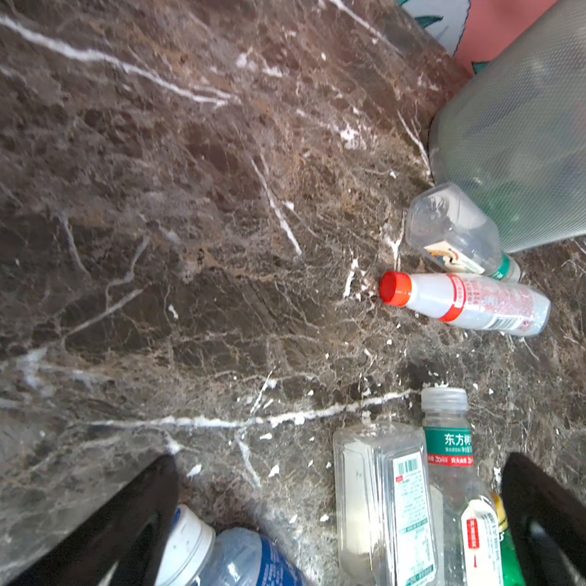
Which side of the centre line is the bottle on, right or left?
right

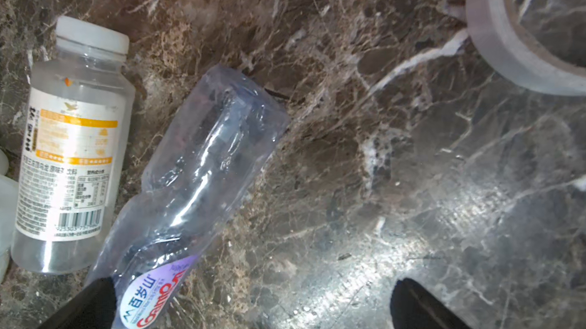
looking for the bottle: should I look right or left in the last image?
left

